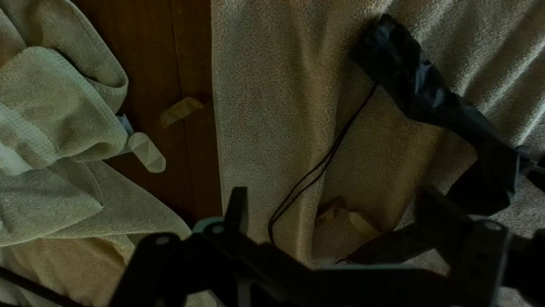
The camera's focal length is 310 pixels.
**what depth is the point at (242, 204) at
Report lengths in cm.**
The depth is 13.9 centimeters.

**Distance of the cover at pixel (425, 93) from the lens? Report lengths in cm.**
Roughly 34.8 centimeters from the viewpoint.

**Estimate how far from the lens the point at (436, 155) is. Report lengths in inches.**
The point at (436, 155) sits about 18.1 inches away.

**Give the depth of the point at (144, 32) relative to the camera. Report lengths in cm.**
43.5 centimeters or so.

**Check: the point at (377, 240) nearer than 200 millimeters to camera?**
No.

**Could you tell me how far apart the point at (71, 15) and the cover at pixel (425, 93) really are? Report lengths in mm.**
Close to 470 millimeters.

